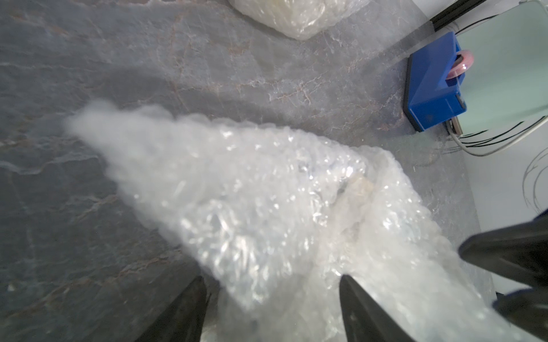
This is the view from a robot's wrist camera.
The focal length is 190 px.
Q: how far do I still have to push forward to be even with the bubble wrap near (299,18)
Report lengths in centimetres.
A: approximately 8.5 centimetres
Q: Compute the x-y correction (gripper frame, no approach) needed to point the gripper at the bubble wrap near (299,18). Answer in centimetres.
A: right by 1.7 centimetres / up by 11.4 centimetres
